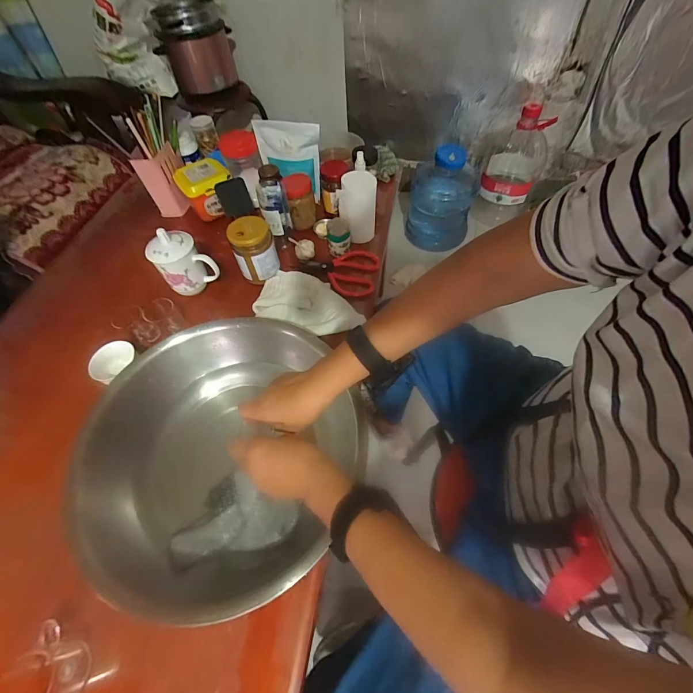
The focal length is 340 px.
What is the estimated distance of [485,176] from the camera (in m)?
1.39

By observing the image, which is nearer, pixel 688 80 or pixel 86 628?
pixel 86 628

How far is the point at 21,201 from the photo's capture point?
106.0cm

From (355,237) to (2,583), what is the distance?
0.79 m

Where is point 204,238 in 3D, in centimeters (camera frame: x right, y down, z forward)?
(-33.9, -25.8, 80.5)

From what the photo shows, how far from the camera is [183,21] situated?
3.514 ft

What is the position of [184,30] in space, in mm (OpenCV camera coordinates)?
(-519, -1013, 1084)

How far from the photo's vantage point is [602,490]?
0.24m

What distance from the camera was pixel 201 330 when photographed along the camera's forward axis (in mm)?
535

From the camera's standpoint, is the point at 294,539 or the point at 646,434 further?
the point at 294,539

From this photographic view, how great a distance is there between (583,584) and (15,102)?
188.3cm

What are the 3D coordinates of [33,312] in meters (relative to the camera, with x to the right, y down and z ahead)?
(-0.626, -0.067, 0.676)

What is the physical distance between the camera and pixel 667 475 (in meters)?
0.20

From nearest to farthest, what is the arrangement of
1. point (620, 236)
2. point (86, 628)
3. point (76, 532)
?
point (620, 236) → point (76, 532) → point (86, 628)

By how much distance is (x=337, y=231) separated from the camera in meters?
0.70

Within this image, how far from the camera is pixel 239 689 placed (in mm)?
383

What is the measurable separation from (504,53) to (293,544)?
63.77 inches

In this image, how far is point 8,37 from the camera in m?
1.27

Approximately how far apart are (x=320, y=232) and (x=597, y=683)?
0.77 metres

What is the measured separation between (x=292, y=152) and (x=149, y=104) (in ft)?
0.91

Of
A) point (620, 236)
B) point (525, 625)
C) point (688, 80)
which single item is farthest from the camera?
point (688, 80)

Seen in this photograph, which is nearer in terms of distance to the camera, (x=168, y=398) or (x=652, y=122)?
(x=168, y=398)

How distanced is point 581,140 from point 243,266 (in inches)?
56.32
